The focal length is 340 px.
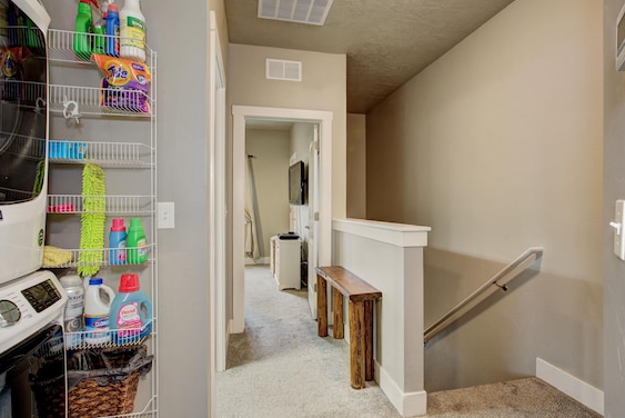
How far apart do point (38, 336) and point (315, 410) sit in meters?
1.49

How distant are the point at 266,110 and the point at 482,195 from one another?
2.01 meters

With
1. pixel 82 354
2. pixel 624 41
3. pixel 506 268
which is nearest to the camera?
pixel 624 41

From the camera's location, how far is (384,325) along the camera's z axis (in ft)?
6.99

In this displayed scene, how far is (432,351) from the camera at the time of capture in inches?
132

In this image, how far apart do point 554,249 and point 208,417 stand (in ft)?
7.13

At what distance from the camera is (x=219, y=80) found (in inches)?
88.3

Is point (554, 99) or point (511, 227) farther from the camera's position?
point (511, 227)

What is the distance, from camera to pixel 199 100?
146 cm

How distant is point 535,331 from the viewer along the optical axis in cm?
223

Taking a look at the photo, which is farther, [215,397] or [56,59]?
[215,397]

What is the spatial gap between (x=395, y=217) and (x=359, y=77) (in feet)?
5.97

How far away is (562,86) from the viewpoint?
2018mm

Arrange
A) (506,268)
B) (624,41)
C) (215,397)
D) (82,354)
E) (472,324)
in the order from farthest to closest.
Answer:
1. (472,324)
2. (506,268)
3. (215,397)
4. (82,354)
5. (624,41)

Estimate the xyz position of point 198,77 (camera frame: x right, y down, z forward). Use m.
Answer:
(-0.49, -0.56, 1.45)

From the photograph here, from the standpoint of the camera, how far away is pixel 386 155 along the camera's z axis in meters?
4.72

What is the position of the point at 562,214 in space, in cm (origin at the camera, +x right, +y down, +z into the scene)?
(155, 3, 204)

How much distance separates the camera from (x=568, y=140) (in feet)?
6.52

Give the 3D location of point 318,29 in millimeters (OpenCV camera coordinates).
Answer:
(49, -1491, 2780)

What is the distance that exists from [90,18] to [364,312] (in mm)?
2033

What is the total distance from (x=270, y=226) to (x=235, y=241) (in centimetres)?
379

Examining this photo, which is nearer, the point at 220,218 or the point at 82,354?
the point at 82,354

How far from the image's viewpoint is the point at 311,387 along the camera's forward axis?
218 cm
